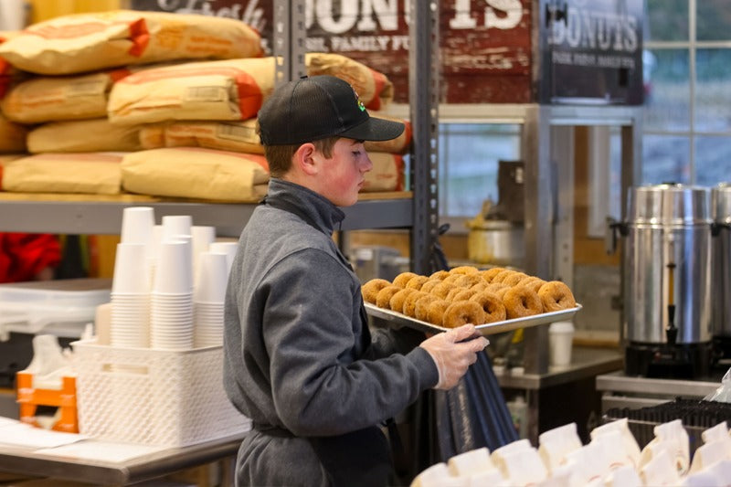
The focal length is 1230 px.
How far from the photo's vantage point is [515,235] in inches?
195

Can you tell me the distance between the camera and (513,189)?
193 inches

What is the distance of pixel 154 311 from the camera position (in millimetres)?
3131

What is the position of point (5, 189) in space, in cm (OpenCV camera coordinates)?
(-120, -18, 407)

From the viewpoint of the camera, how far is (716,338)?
465 centimetres

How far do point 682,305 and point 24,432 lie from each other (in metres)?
2.38

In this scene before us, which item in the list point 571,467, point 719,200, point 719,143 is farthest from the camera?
point 719,143

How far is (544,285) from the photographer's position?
286 cm

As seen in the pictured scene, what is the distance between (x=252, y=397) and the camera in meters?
2.47

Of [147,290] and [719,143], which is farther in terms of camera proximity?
[719,143]

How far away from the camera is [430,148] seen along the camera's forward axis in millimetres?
4258

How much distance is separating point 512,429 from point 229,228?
1.11 metres

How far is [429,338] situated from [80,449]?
1.06 metres

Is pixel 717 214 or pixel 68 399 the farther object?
pixel 717 214

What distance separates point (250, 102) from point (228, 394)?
4.26ft

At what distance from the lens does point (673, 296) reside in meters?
4.45

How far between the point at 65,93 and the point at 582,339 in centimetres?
273

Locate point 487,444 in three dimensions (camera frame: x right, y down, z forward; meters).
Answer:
(0.38, 0.62, 3.77)

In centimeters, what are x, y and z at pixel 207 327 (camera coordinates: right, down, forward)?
(-41, 22, 320)

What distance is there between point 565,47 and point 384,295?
2.19 meters

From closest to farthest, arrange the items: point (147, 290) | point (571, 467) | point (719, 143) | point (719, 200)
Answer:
point (571, 467) < point (147, 290) < point (719, 200) < point (719, 143)

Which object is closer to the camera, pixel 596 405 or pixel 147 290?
pixel 147 290

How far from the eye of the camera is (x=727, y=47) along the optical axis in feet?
19.5
